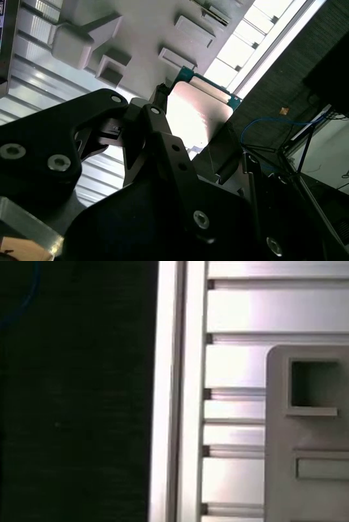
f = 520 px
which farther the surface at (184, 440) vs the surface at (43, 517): the surface at (43, 517)
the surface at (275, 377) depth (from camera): 35 cm
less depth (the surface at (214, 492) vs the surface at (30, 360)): the surface at (214, 492)
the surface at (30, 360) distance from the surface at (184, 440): 110 cm
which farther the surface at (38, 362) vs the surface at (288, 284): the surface at (38, 362)
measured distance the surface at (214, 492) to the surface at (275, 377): 9 cm
